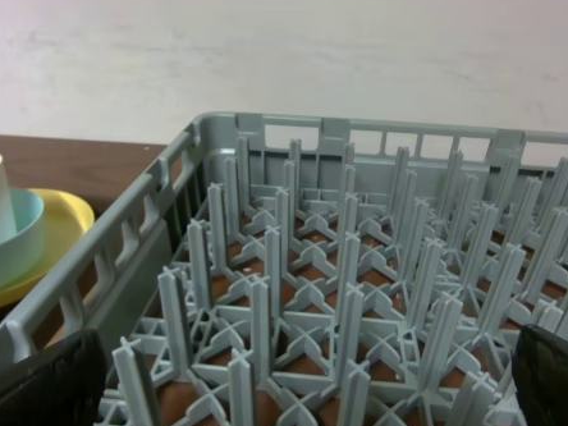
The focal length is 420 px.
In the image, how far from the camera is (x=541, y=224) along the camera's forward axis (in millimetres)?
417

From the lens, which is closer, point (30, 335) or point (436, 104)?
point (30, 335)

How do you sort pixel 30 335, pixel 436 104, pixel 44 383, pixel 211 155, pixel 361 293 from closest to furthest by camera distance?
1. pixel 44 383
2. pixel 30 335
3. pixel 361 293
4. pixel 211 155
5. pixel 436 104

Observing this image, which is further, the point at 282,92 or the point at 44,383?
the point at 282,92

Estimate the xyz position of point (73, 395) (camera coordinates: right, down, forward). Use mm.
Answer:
(-43, 37, 85)

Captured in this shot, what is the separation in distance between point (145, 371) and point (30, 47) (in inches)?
21.98

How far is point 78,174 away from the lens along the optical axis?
0.546m

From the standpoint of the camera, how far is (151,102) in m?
0.601

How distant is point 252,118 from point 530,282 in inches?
12.16

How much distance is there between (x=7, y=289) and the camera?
1.102 feet

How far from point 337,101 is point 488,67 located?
0.201 m

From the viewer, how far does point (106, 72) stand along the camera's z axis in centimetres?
58.7

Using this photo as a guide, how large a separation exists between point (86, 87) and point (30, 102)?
0.096 m

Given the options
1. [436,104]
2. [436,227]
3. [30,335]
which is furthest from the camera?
[436,104]

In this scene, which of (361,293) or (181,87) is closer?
(361,293)

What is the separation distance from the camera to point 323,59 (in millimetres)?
547

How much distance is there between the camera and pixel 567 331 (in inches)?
11.66

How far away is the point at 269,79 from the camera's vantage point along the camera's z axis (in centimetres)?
56.8

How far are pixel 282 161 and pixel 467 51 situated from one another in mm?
286

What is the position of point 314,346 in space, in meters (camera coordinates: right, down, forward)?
(0.021, 0.092, 0.286)

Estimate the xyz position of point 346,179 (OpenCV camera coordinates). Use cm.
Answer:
(6.1, -3.3, 40.5)

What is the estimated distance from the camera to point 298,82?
1.854 ft

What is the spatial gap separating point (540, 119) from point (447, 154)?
0.183 meters
